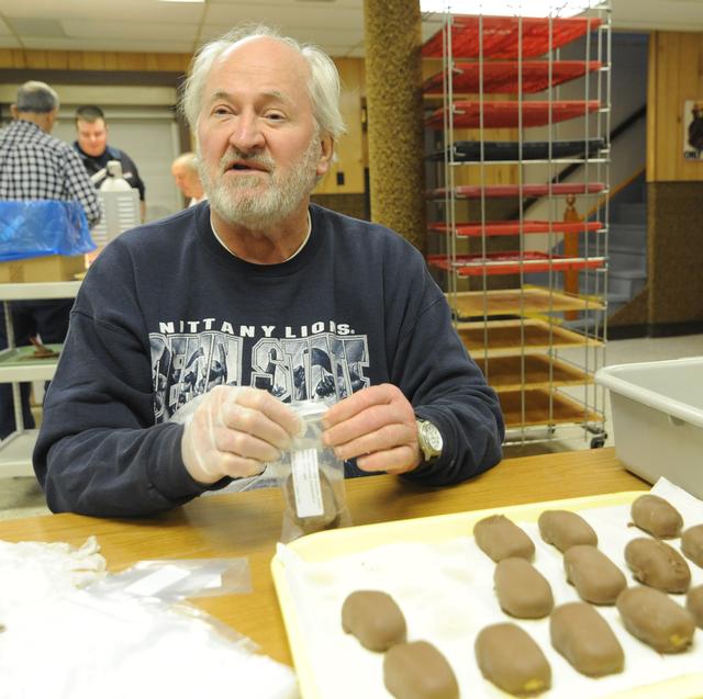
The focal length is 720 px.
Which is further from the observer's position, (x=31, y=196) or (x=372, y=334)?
(x=31, y=196)

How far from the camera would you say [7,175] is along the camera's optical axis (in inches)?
122

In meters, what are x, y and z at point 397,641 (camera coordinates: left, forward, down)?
(-0.04, 0.58, 0.24)

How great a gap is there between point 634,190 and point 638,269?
4.38ft

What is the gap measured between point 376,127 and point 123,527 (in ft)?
5.94

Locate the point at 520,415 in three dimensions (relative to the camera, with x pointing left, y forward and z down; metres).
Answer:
(-0.68, 2.90, 0.26)

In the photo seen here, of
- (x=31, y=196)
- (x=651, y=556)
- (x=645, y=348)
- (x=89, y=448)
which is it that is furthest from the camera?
(x=645, y=348)

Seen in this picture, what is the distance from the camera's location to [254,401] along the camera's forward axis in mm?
762

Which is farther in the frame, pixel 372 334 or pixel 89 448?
pixel 372 334

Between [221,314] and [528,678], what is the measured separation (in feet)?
2.54

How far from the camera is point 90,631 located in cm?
58

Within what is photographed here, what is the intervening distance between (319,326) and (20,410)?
252 cm

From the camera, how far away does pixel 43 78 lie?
5324 millimetres

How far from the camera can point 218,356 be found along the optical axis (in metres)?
1.14

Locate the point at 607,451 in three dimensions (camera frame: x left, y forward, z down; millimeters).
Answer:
(-380, 1069, 151)

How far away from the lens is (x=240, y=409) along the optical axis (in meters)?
0.77

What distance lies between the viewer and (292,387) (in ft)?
3.81

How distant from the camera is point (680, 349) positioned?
17.4ft

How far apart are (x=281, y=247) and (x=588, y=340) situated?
188cm

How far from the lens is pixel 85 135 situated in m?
4.29

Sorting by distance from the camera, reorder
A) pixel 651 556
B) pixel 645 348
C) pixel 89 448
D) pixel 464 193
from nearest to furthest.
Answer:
pixel 651 556 → pixel 89 448 → pixel 464 193 → pixel 645 348

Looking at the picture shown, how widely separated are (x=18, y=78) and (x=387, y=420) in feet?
17.9

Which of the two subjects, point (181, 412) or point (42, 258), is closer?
point (181, 412)
